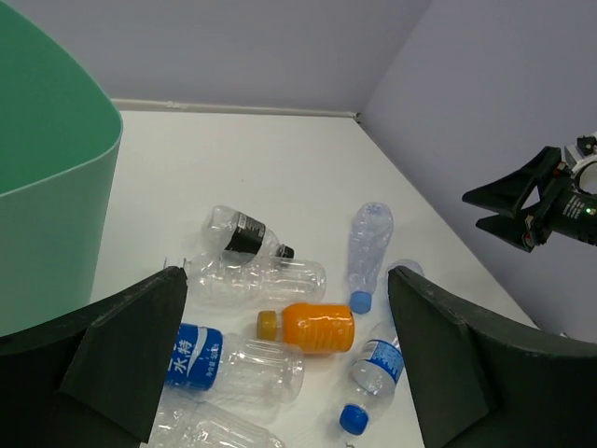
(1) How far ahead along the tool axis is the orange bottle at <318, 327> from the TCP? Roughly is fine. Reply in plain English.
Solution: Along the gripper's pointing direction, the orange bottle at <318, 327> lies ahead of the fingertips by 4 inches.
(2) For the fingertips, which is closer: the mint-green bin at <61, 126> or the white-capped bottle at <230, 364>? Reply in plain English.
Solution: Given the mint-green bin and the white-capped bottle at <230, 364>, the closer one to the gripper is the mint-green bin.
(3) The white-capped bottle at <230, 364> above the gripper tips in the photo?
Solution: No.
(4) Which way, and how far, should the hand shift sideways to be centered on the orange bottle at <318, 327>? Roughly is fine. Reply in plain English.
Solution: The sideways correction needed to align the end effector with the orange bottle at <318, 327> is 1 inch to the right.
